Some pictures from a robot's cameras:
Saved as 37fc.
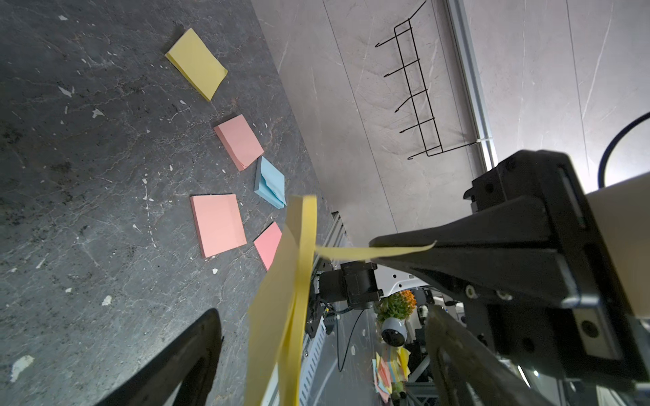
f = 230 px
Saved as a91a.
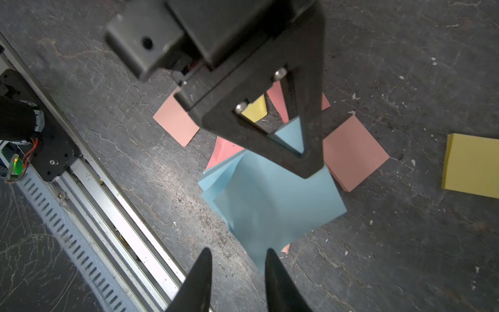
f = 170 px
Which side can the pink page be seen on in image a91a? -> left
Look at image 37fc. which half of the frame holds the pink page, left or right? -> left
